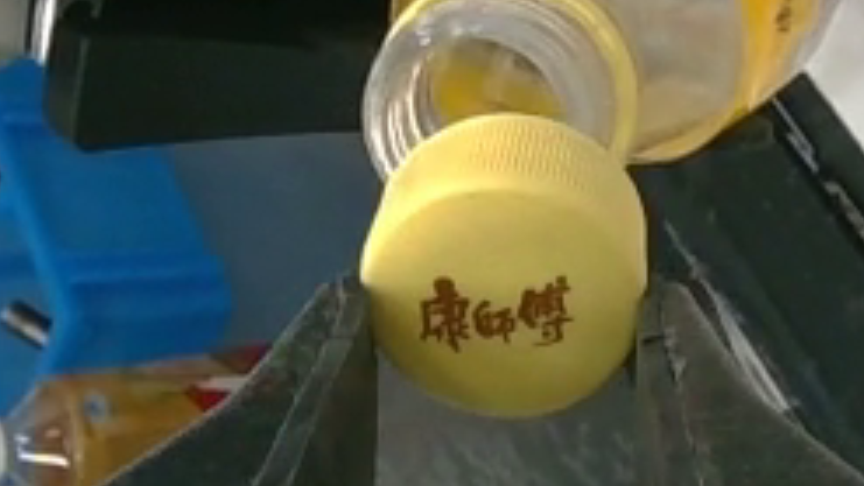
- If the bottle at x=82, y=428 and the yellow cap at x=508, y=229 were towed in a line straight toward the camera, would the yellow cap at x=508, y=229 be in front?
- yes
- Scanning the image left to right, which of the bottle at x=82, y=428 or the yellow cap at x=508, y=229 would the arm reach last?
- the yellow cap
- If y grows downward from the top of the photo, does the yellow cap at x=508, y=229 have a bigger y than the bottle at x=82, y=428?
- no
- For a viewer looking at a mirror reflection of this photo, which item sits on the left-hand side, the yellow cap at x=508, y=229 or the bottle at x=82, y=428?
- the yellow cap
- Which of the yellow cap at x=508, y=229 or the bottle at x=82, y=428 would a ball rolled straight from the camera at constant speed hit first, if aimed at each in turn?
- the yellow cap
